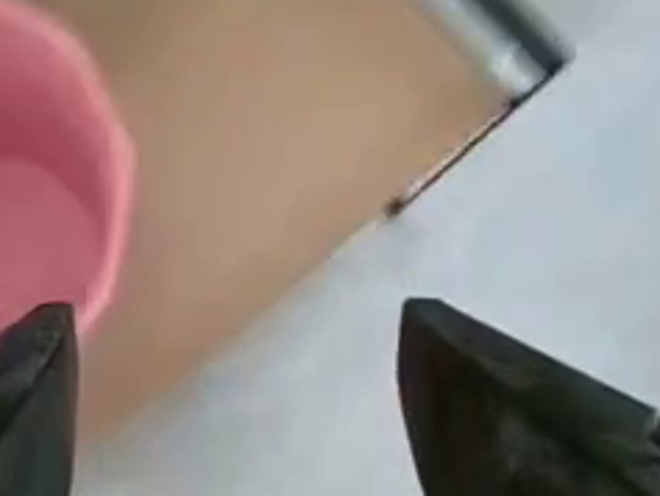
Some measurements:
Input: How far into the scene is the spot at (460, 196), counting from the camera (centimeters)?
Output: 42.9 centimeters.
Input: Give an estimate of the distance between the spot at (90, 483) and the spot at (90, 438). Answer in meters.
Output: 0.150 meters.
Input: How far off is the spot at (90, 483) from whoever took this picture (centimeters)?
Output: 38.0 centimeters.
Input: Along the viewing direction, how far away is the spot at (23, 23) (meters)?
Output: 0.165 meters.
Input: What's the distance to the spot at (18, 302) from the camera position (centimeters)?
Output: 24.4 centimeters.
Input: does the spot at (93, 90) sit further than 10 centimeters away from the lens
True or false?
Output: True.
